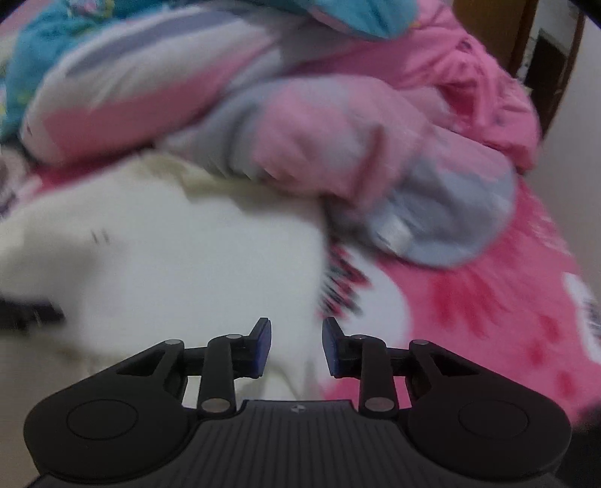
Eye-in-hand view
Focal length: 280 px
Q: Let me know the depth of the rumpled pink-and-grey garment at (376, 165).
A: 0.245 m
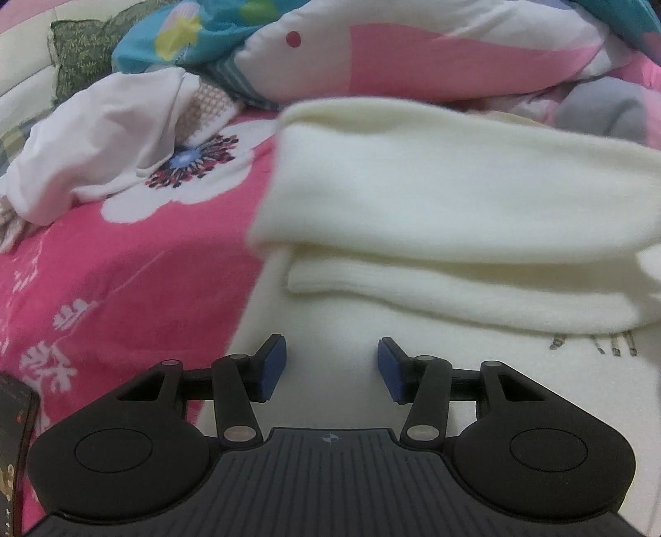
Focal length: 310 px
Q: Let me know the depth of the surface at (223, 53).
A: 0.344 m
